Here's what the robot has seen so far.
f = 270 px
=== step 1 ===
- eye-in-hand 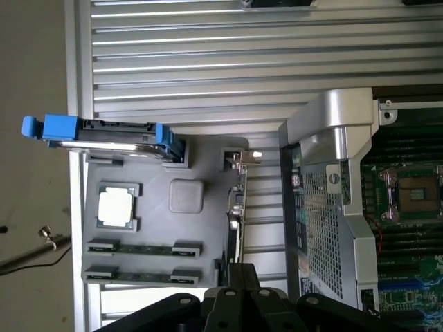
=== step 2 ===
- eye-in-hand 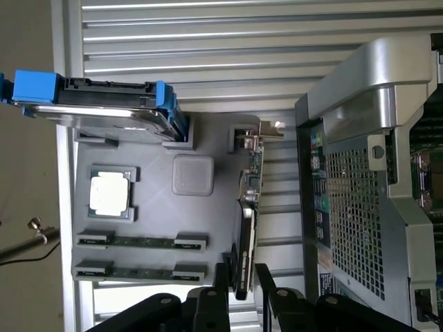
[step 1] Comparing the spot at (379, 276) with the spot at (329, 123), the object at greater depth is the spot at (379, 276).
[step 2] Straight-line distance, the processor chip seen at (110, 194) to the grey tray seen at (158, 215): 6.0 centimetres.
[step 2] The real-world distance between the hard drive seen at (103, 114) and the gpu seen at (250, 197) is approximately 14.3 centimetres.
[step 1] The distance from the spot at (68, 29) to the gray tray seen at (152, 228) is 30.5 centimetres.
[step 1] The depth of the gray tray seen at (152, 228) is 37.0 centimetres.
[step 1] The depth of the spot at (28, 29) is 125.8 centimetres.
